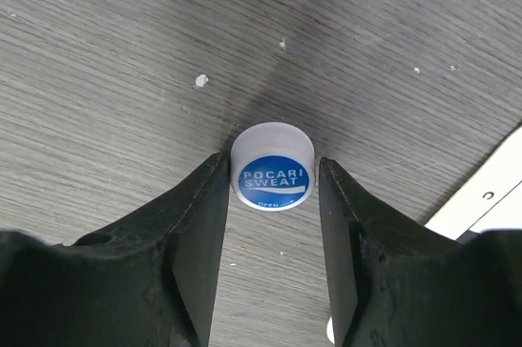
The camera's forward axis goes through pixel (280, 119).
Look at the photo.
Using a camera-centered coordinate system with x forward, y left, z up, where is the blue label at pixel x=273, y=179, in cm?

(13.7, 0.2, -2.0)

